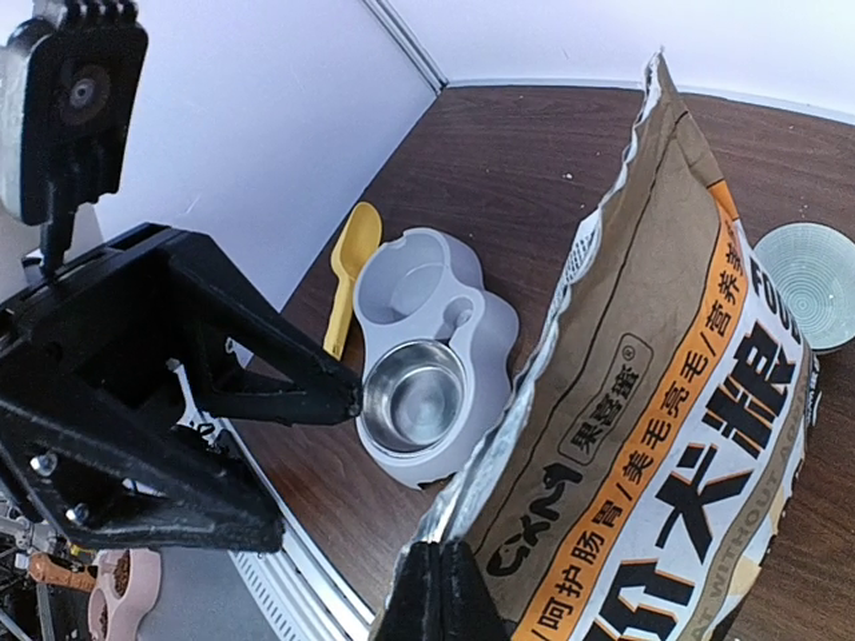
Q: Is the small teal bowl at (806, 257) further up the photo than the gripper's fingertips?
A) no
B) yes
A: B
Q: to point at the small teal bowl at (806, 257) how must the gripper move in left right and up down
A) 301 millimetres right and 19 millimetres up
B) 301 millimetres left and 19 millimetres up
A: A
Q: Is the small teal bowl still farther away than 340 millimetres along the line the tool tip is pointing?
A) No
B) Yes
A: A
